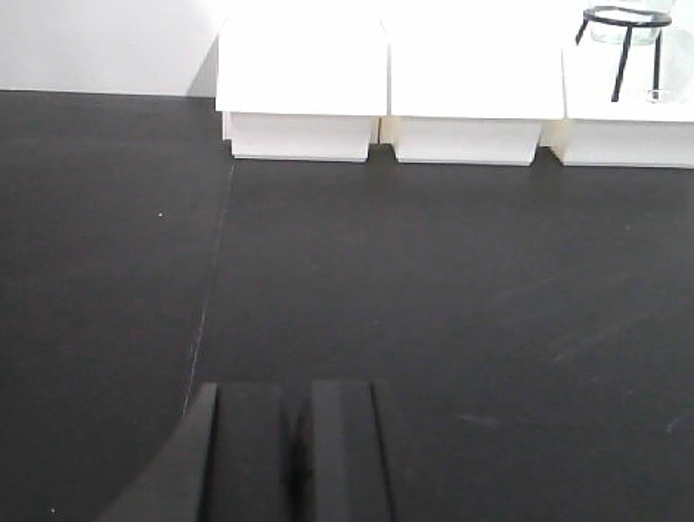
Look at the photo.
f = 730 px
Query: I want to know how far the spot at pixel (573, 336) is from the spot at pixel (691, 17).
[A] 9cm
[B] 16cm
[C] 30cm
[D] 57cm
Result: [D]
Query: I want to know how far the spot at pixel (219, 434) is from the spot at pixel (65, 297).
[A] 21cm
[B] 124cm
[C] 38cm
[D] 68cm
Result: [C]
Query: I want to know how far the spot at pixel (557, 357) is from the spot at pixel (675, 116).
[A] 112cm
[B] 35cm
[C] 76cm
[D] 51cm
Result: [B]
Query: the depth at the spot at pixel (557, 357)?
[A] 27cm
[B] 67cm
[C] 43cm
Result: [C]
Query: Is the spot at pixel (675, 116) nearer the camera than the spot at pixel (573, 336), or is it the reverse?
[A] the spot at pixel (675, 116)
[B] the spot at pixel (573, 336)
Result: [B]
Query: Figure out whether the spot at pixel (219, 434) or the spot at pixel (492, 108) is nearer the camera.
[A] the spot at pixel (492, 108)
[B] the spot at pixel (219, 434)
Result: [B]
